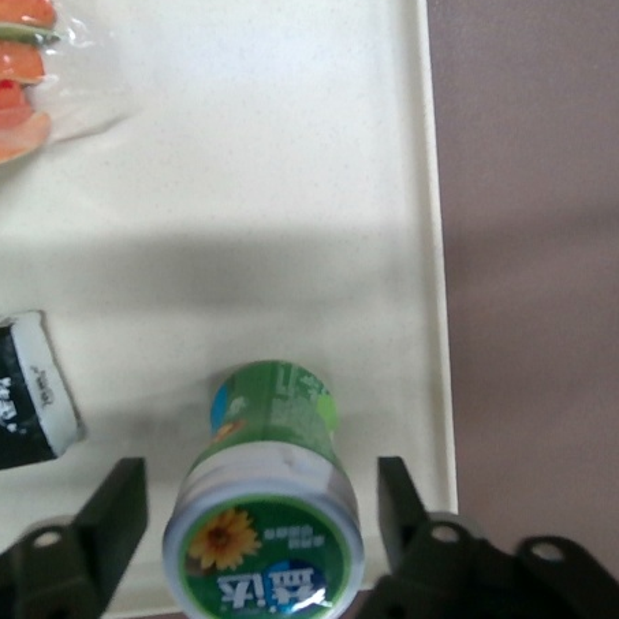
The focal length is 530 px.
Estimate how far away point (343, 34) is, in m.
0.18
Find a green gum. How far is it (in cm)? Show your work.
Position in the image: (267, 511)
Endpoints: (179, 489), (351, 489)
Apparent size = 351 - 179 = 172 px
True size ~ 4.6 cm
Distance from the camera = focal length * true size / apparent size = 530 * 4.6 / 172 = 14.2 cm
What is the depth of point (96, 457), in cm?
22.3
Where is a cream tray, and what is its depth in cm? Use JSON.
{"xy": [267, 182], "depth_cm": 19.4}
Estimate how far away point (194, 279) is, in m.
0.20
